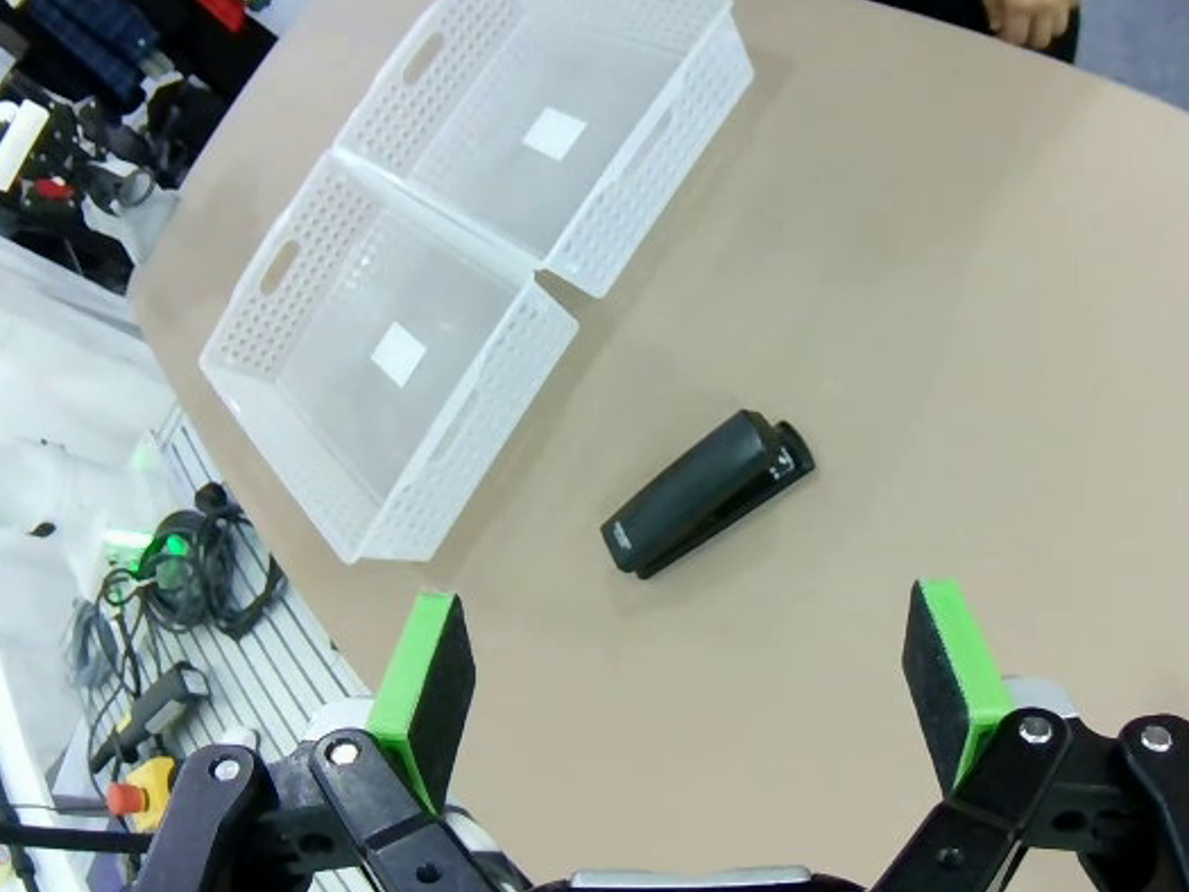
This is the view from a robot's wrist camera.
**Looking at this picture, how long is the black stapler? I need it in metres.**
approx. 0.119 m

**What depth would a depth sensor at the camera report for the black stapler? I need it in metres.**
approx. 0.416 m

